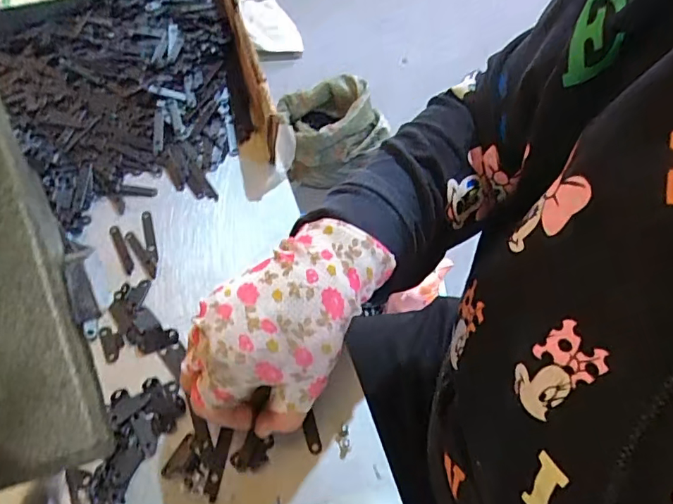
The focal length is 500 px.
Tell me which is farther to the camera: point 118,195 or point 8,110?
point 8,110

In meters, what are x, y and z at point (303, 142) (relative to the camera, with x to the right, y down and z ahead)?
(-0.091, -0.296, 1.352)

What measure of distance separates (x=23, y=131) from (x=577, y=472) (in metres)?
0.51

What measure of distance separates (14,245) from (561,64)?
0.26 meters

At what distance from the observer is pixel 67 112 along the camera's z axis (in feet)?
1.53

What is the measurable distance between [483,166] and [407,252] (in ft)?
0.30

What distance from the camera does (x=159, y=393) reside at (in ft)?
1.08

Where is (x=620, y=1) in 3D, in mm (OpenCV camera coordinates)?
(129, -114, 238)

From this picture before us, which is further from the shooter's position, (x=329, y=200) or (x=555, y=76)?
(x=329, y=200)

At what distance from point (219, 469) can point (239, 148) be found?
0.29m

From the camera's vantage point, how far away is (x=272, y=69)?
1.87 metres

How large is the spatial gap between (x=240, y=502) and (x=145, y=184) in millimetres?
281

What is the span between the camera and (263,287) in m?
0.28

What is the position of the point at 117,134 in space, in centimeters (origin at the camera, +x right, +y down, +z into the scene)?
(-20.9, -11.3, 46.4)

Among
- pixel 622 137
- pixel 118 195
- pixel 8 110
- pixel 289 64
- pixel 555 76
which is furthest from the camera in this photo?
pixel 289 64

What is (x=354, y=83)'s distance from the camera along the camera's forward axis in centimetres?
138.8

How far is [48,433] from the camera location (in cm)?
15.6

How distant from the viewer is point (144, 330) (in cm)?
35.5

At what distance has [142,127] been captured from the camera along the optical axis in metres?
0.47

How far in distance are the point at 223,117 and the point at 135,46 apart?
5.67 inches

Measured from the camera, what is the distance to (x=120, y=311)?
0.36 meters

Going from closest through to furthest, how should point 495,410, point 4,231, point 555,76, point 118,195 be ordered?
point 4,231 < point 555,76 < point 495,410 < point 118,195

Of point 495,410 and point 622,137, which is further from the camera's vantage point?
point 495,410
